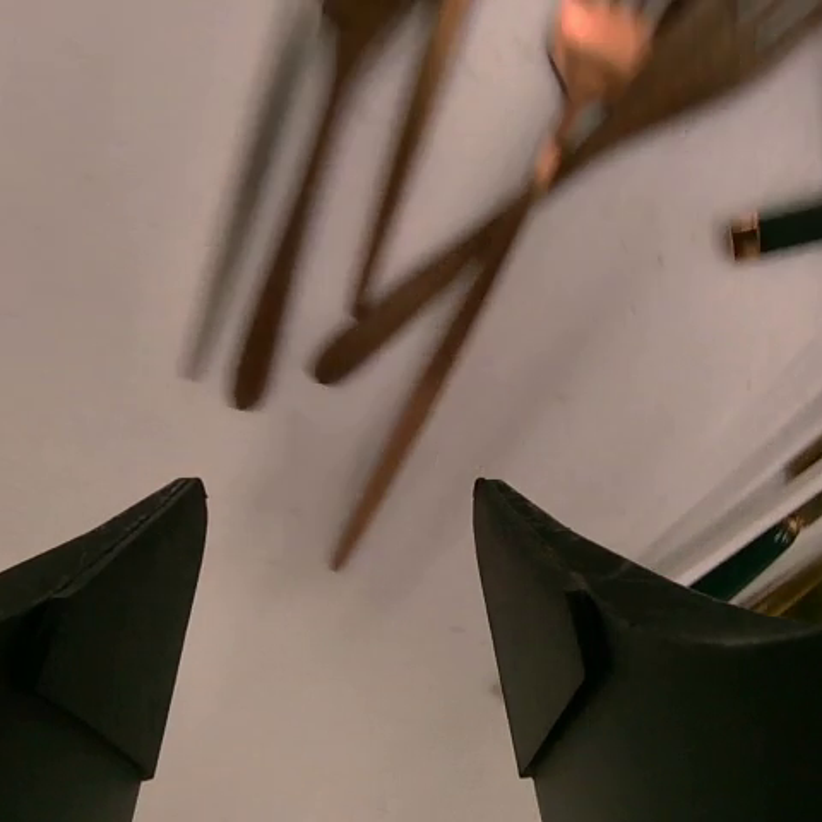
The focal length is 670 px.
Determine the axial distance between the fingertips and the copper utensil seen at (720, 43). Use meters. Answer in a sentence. Projected onto the approach axis, the distance from the fingertips to the copper utensil seen at (720, 43) comes to 0.086 meters.
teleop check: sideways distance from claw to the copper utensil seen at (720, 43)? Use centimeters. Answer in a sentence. The left-right offset of the copper utensil seen at (720, 43) with respect to the end effector is 9.1 centimeters to the right.
